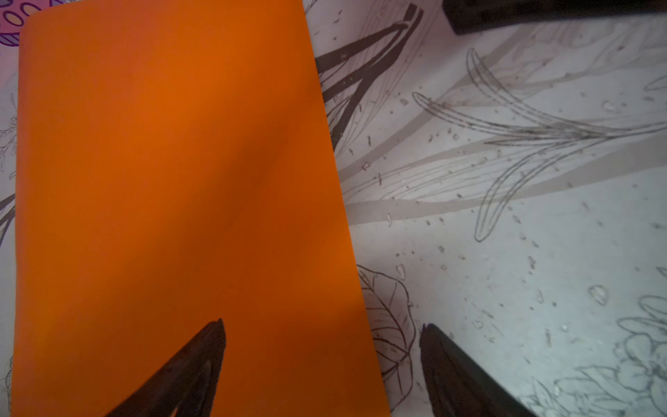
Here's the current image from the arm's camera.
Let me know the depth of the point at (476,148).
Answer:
10.6 cm
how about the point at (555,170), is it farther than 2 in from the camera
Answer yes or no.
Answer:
yes
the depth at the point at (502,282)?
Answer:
9.7 cm
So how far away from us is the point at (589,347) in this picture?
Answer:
8.7 cm
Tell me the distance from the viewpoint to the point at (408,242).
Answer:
11.0 cm
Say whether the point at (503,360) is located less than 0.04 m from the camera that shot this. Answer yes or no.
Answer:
no
